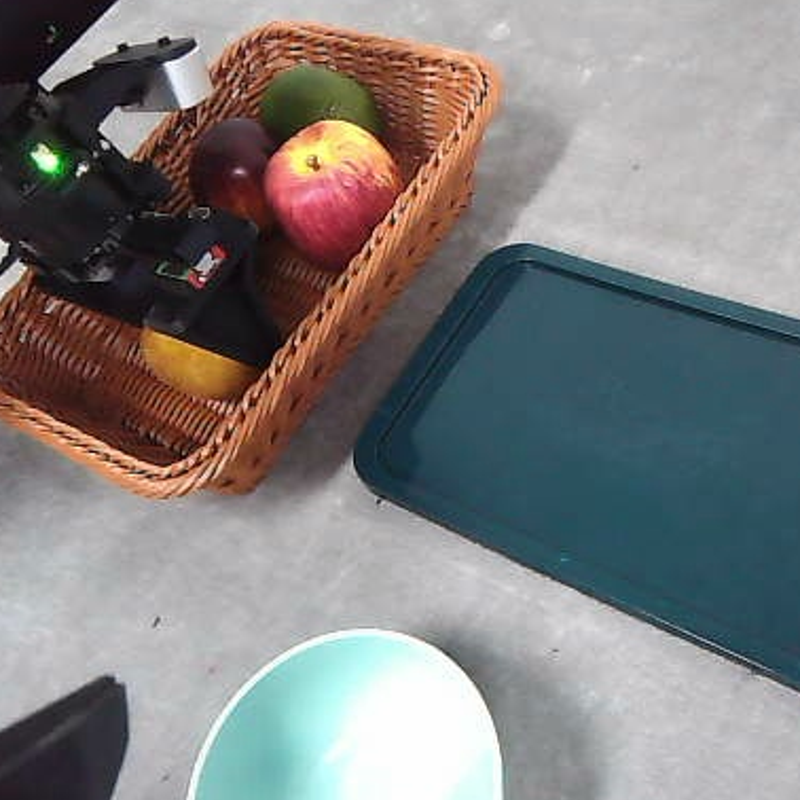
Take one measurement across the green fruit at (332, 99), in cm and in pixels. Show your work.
Actual size ≈ 6.4 cm
Opposite edges: (262, 106), (371, 96)
Size in the image = √((371 - 262)² + (106 - 96)²) = 109 px
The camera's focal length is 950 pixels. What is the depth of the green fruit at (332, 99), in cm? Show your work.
Depth = focal length × actual size / size in the image = 950 × 6.4 / 109 = 55.8 cm
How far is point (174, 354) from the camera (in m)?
0.474
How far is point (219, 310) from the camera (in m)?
0.436
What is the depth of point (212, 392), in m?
0.492
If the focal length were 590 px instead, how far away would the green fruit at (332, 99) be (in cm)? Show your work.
Depth = focal length × actual size / size in the image = 590 × 6.4 / 109 = 34.6 cm
